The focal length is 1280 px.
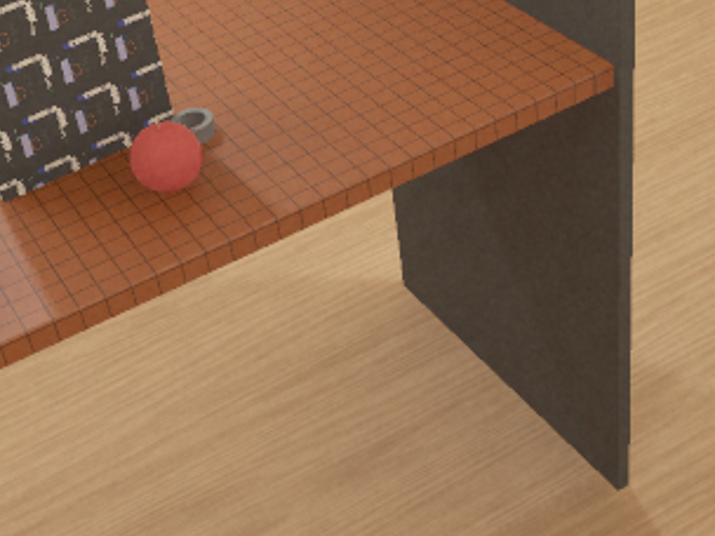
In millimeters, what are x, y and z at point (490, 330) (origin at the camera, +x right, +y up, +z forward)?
(204, -95, 2010)

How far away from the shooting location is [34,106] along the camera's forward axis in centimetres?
130.9

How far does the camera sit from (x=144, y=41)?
134.5 centimetres

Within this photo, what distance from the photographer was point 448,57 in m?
1.47

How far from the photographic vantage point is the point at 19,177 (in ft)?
4.40

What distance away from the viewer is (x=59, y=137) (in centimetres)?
134.5

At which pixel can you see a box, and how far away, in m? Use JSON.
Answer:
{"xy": [45, 38], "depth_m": 1.276}

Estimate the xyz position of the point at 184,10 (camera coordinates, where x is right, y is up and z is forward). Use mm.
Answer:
(-225, 334, 1633)

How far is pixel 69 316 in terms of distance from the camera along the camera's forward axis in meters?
1.20

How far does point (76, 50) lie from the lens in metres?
1.30

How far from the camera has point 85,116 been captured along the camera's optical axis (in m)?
1.35
